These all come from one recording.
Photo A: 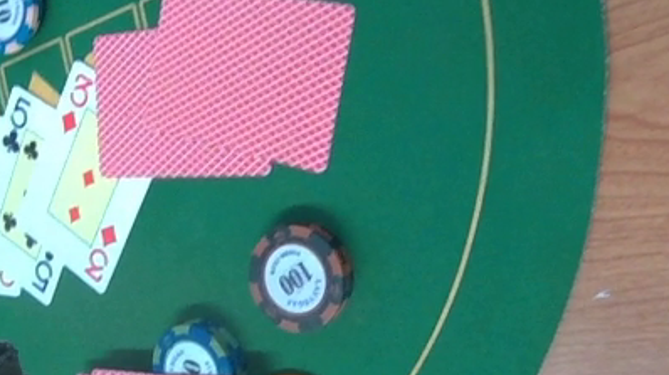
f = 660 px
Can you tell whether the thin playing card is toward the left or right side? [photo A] left
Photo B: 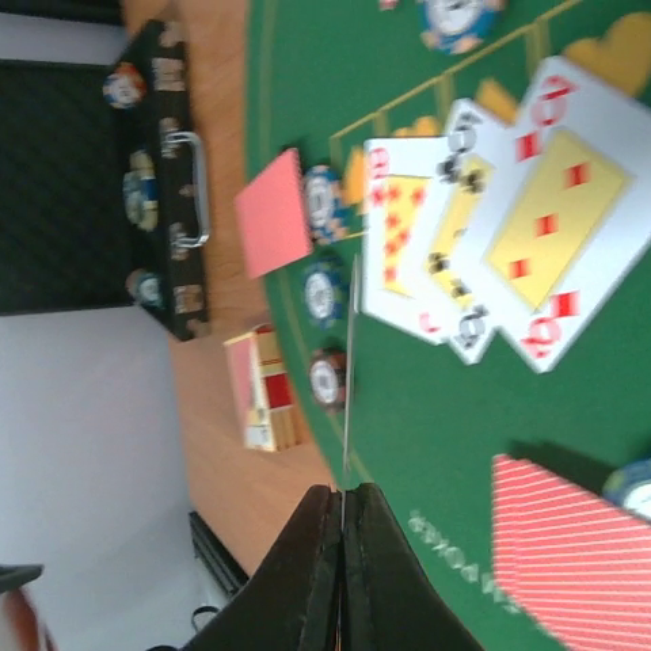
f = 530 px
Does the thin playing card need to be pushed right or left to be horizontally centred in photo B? left
